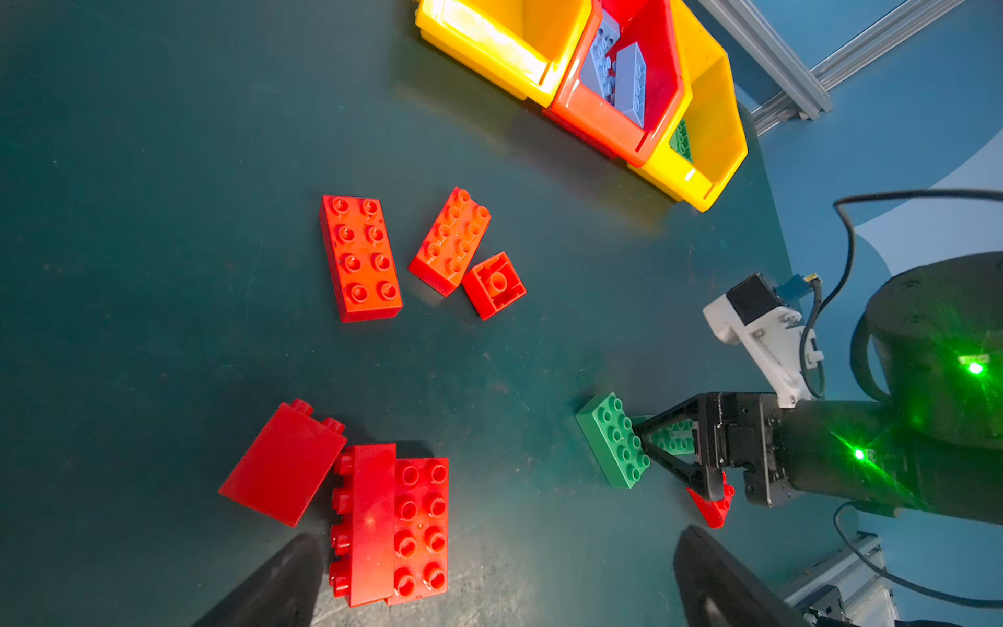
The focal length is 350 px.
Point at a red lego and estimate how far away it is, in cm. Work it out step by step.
Position in the image: (277, 477)
Edges: (253, 442), (320, 483)
Size in the image = √((320 − 253)² + (483 − 442)²) = 79 px
True size ≈ 3.2 cm
Distance = focal length × true size ÷ size in the image = 350 × 3.2 ÷ 79 = 14.2 cm
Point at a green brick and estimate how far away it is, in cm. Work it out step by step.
Position in the image: (604, 421)
Edges: (592, 452), (632, 432)
Size in the image = √((632 − 592)² + (452 − 432)²) = 45 px
True size ≈ 3.5 cm
Distance = focal length × true size ÷ size in the image = 350 × 3.5 ÷ 45 = 27.2 cm
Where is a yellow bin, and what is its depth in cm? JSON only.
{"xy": [513, 40], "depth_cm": 26.6}
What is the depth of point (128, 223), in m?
0.16
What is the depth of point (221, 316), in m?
0.17
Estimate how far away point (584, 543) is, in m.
0.26
